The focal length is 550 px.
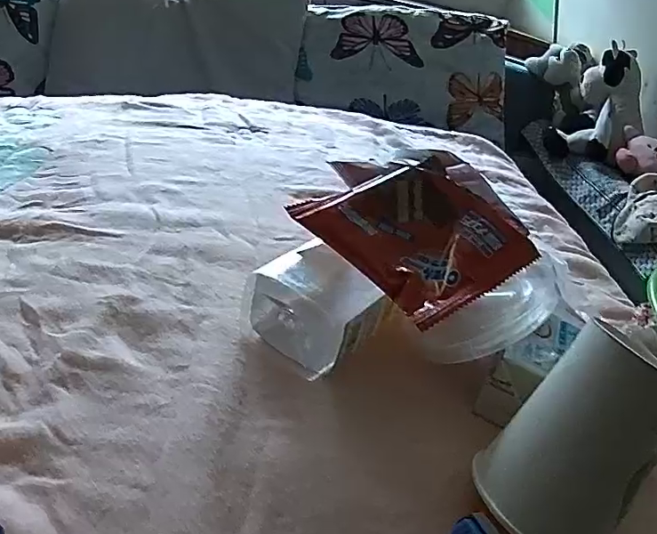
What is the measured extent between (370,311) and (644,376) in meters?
0.143

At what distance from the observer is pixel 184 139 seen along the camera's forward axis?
522 millimetres

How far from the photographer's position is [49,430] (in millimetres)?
207

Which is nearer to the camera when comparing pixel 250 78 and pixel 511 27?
pixel 250 78

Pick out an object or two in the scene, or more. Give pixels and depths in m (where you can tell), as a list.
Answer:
- upside-down paper cup (574, 450): 0.184 m
- red snack wrapper (411, 237): 0.289 m
- small clear box (308, 307)

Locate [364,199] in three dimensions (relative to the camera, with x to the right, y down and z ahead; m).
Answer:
(0.020, -0.037, 0.297)

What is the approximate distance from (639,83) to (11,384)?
156.4cm

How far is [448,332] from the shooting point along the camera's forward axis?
0.270 meters

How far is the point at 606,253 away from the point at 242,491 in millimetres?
1212

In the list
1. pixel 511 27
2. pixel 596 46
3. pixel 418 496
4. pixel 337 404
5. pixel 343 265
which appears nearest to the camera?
pixel 418 496

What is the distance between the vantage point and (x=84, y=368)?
244 mm

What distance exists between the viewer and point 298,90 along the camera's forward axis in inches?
49.33

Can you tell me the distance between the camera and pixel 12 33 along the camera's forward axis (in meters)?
1.053

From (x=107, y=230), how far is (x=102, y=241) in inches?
0.61

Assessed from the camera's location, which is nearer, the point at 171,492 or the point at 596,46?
the point at 171,492

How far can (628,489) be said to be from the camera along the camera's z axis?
18.0 centimetres

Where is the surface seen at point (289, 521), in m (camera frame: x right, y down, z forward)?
(-0.013, 0.099, 0.198)

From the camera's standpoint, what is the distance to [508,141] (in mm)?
1501
